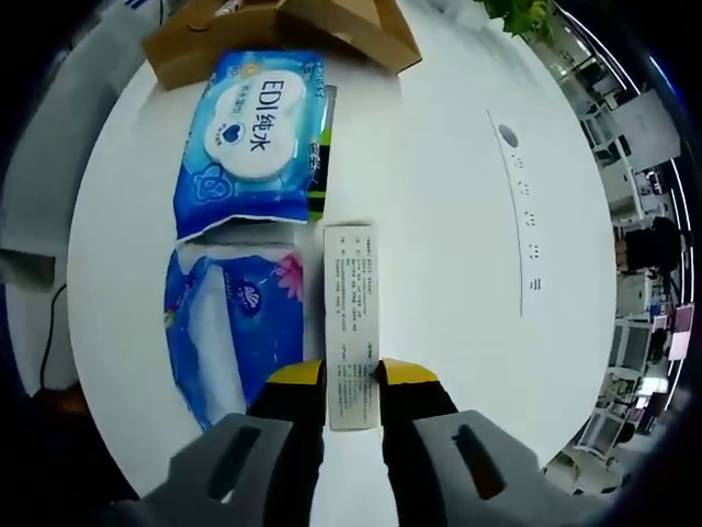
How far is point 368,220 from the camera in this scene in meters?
0.186

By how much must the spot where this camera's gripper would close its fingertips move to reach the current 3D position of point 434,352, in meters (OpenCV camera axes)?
(0.063, 0.028, 0.059)

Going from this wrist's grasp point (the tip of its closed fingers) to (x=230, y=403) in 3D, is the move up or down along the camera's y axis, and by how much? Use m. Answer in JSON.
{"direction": "down", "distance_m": 0.023}

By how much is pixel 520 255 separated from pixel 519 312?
0.220 feet

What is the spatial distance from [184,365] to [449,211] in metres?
0.238

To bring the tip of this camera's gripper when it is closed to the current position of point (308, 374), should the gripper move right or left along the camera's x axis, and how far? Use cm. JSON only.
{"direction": "left", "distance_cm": 3.0}

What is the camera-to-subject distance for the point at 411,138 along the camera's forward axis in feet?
0.674

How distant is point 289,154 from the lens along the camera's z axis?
14.1 centimetres

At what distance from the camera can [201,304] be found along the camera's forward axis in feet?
0.337

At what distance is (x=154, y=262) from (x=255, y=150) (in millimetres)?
131

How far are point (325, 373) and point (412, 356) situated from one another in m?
0.107

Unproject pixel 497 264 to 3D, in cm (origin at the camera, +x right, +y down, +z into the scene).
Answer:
(15.4, 0.5, 21.1)

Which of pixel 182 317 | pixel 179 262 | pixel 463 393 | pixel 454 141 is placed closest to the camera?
pixel 182 317

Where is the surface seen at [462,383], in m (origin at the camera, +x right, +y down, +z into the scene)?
(0.111, 0.125, 0.189)

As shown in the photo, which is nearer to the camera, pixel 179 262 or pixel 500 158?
pixel 179 262

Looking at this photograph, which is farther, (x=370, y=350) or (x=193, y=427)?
(x=193, y=427)

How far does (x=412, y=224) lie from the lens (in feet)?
0.637

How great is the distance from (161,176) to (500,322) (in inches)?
14.74

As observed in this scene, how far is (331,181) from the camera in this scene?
18.4cm

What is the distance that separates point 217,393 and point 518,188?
1.185 feet

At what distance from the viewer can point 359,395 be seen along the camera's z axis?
0.103m

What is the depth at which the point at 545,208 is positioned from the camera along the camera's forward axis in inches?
9.64

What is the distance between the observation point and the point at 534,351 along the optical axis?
21.6 cm

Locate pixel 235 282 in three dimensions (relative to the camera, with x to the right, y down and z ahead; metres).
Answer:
(-0.061, 0.012, 0.110)

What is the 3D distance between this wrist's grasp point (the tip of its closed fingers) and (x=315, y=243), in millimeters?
92

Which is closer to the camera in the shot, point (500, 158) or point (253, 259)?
point (253, 259)

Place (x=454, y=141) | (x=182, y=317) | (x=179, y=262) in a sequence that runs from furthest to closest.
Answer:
(x=454, y=141) → (x=179, y=262) → (x=182, y=317)
